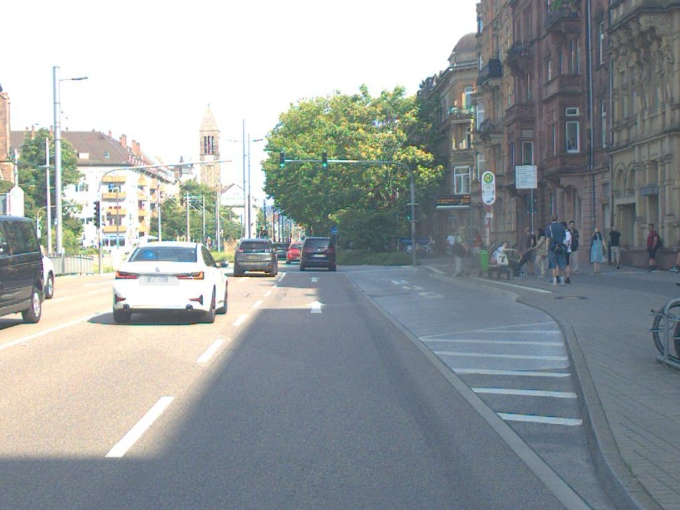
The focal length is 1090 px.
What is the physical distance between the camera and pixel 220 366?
42.7 ft

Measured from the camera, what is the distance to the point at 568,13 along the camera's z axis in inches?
2040

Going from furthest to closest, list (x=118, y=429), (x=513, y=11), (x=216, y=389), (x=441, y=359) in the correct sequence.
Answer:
(x=513, y=11)
(x=441, y=359)
(x=216, y=389)
(x=118, y=429)

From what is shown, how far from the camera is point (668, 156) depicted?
3918 cm

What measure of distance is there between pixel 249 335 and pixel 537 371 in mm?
6180

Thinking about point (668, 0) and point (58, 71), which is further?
point (58, 71)

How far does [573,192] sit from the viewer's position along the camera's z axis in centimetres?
5464

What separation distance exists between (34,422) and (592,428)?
4505 millimetres

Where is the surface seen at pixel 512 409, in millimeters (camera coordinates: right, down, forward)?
(1548, 1319, 9788)

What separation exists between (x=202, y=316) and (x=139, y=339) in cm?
286

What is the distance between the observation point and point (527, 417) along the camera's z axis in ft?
30.8

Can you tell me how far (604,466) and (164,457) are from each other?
3.03 m

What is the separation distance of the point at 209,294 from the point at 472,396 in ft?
30.1

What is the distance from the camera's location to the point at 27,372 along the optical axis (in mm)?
12410

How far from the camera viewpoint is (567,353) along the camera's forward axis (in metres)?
13.5

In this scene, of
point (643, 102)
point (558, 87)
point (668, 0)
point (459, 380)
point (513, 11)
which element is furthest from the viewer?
point (513, 11)

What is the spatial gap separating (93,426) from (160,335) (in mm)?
8248

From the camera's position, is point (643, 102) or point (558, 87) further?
point (558, 87)

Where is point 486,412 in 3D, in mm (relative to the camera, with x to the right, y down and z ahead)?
(1300, 1328, 9631)

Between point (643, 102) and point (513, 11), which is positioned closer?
point (643, 102)

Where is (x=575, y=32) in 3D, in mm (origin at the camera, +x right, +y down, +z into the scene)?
(11257, -10142, 51867)

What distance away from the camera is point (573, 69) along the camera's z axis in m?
53.5

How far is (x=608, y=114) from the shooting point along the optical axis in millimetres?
48124
